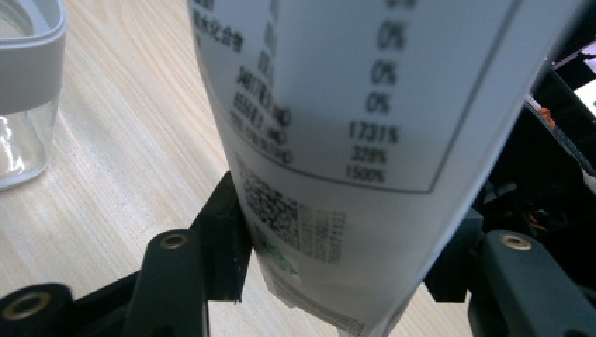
What is the Euclidean distance between the surface at (255, 228) and the surface at (595, 118)? Use a full sentence. The estimated distance from the surface at (595, 118) to the surface at (255, 228) is 1608 millimeters.
Tell me the distance between the camera and the surface at (595, 118). Use a full sentence. The surface at (595, 118) is at a depth of 1171 millimeters.
Estimate, in the real 3D scene, the distance from the surface at (96, 127) to the surface at (30, 63). Use a full sentence. Taking depth into account, the surface at (96, 127) and the surface at (30, 63) are 109 millimeters apart.
